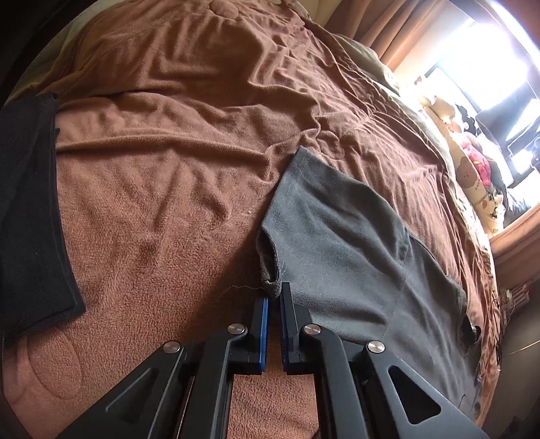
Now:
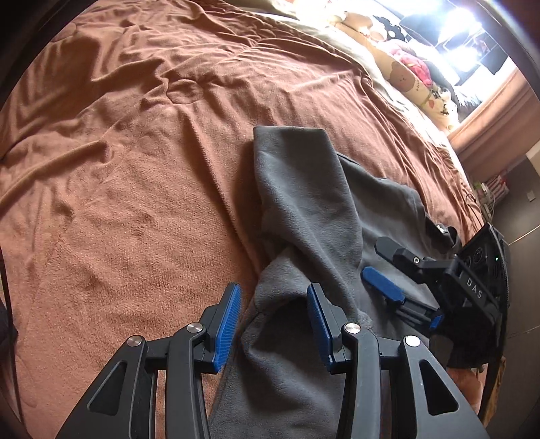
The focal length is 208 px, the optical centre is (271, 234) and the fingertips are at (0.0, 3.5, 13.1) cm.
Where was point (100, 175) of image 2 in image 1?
[259, 191]
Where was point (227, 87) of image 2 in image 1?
[363, 158]
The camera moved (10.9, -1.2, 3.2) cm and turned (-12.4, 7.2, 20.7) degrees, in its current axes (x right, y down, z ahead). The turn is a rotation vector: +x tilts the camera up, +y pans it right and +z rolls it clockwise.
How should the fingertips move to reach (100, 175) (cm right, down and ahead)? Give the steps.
In image 1: (259, 191)
Lens distortion: too large to triangulate
Depth by eye: about 14.0 cm
Right of the camera: about -16.1 cm
Down from the camera: about -5.5 cm
From the fingertips = (right, down, depth) - fingertips = (-16.1, -5.5, 14.0) - (0.0, 3.5, 13.1) = (-16.1, -9.0, 0.9) cm
Between the fingers? no
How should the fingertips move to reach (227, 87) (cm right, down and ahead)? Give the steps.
In image 1: (363, 158)
Lens distortion: too large to triangulate
Depth by eye: about 23.4 cm
Right of the camera: about -6.1 cm
Down from the camera: about -20.6 cm
From the fingertips = (right, down, depth) - fingertips = (-6.1, -20.6, 23.4) - (0.0, 3.5, 13.1) = (-6.1, -24.1, 10.3) cm
Between the fingers? no
